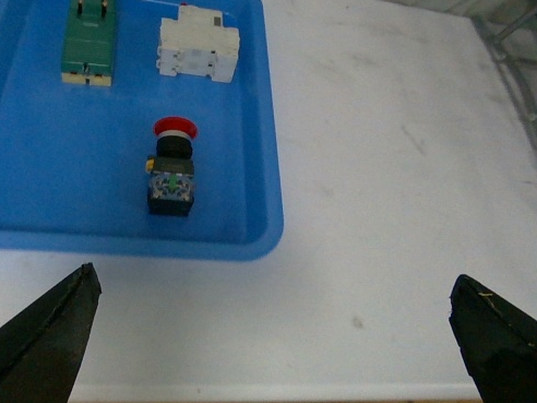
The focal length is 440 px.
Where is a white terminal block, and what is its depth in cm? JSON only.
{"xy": [198, 46], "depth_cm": 40.8}
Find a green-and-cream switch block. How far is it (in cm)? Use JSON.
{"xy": [90, 25], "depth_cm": 39.9}
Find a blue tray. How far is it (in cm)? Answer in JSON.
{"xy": [12, 174], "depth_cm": 34.6}
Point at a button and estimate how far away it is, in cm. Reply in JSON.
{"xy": [172, 167], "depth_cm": 34.3}
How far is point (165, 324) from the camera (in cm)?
31.6
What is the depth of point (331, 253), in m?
0.375
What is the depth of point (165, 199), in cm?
33.2
